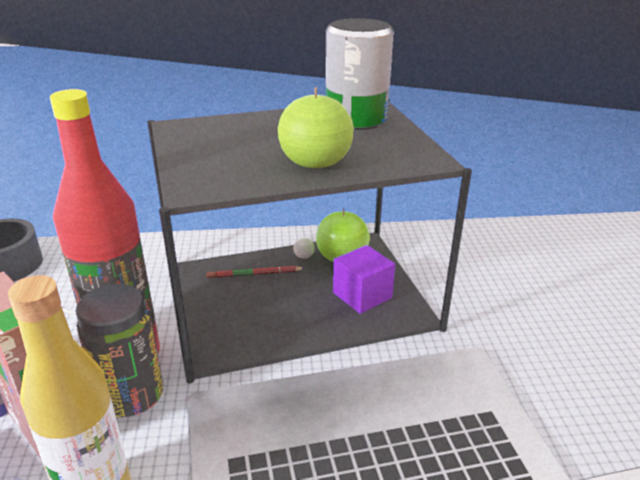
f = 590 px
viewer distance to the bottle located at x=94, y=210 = 0.550 m
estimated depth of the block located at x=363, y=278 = 0.702 m
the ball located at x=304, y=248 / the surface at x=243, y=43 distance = 3.634 m
